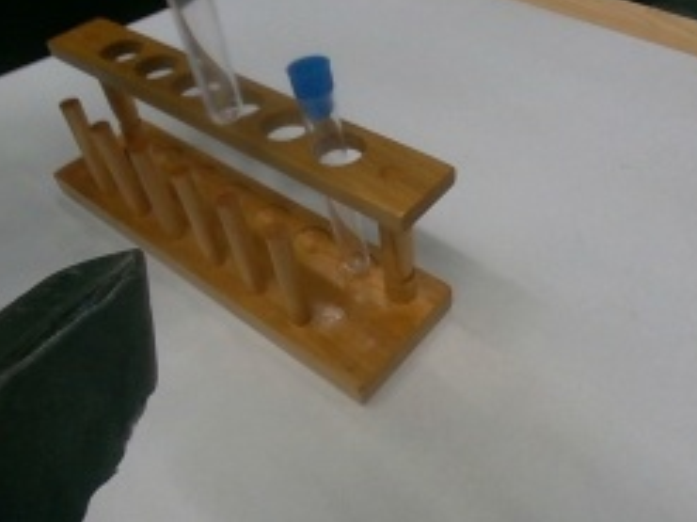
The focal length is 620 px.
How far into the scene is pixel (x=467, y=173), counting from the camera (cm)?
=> About 36 cm from the camera.
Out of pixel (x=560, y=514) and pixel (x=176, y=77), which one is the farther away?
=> Pixel (x=176, y=77), by depth.
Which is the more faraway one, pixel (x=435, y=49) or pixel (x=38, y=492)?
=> Pixel (x=435, y=49) is deeper.
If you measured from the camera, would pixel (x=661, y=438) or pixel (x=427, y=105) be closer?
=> That's pixel (x=661, y=438).
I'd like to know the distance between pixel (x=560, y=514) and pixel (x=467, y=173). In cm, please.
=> Somewhere around 20 cm.
